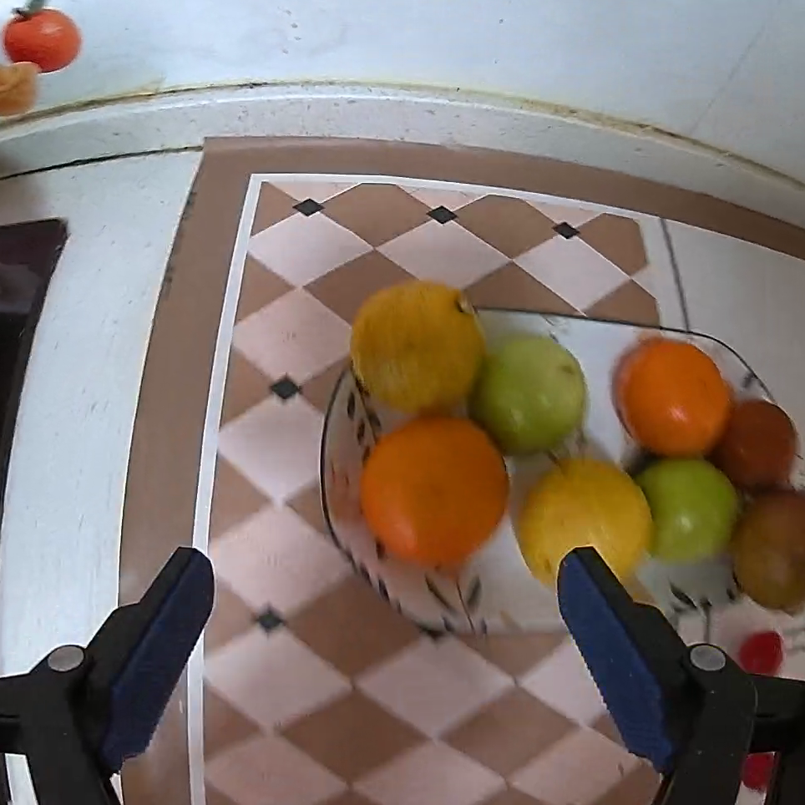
**Does the yellow lemon at (418, 347) surpass 31 millimetres in width? Reply YES or NO.**
YES.

**Estimate depth: the yellow lemon at (418, 347). I need it in mm. Roughly is fine. Don't use digits.**
One hundred ninety-seven millimetres.

**How distant is the patterned plate at (493, 596) from the yellow lemon at (418, 347)? I need it in mm. Roughly is fine. Don't use digits.**
One hundred twenty-three millimetres.

